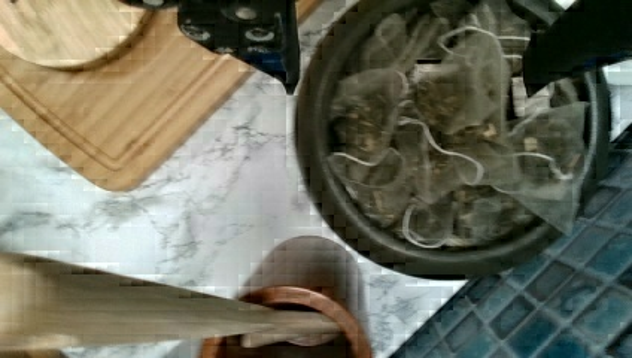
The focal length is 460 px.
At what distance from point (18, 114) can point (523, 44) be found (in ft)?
1.198

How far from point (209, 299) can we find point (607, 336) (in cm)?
19.9

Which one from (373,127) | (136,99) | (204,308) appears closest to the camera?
(204,308)

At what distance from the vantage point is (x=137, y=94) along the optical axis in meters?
0.357

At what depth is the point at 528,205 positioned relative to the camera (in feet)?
0.692

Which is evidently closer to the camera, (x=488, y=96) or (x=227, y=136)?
(x=488, y=96)

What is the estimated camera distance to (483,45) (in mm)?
204

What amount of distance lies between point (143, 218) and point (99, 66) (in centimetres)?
12.4

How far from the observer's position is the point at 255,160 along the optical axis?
374 mm

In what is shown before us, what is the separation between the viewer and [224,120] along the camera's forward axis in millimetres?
373

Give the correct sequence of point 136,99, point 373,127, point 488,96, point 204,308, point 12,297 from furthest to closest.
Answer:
point 136,99
point 373,127
point 488,96
point 204,308
point 12,297

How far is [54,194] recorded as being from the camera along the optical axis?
38.2 cm

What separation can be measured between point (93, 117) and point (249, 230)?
150 mm

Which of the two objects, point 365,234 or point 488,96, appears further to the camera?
point 365,234

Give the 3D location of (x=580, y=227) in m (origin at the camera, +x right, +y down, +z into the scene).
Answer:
(0.181, 0.037, 0.324)

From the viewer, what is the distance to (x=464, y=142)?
0.219m

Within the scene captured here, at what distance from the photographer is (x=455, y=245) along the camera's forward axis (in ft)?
0.755

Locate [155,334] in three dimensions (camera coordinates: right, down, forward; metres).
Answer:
(-0.044, 0.042, 0.120)

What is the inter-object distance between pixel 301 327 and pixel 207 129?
18.8 centimetres

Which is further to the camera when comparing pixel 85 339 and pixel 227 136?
pixel 227 136

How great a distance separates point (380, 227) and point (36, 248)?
311 mm

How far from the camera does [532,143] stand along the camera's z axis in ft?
0.705

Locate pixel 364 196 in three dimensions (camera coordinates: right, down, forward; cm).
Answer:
(2.1, 1.1, 23.1)
